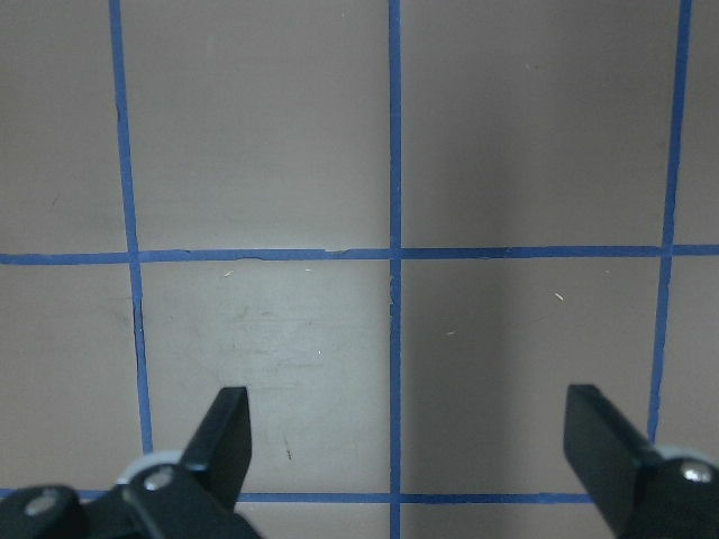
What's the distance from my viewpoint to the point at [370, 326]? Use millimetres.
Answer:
Roughly 483 mm.
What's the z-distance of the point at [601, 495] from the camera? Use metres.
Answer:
Roughly 0.121 m from the viewpoint.
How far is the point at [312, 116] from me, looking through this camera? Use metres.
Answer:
About 0.456 m from the camera.
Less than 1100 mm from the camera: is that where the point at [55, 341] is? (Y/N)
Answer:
Y.
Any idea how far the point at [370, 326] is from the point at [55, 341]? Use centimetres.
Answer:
About 29.7 cm, straight-line.
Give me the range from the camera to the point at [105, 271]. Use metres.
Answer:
It's 0.482 m away.
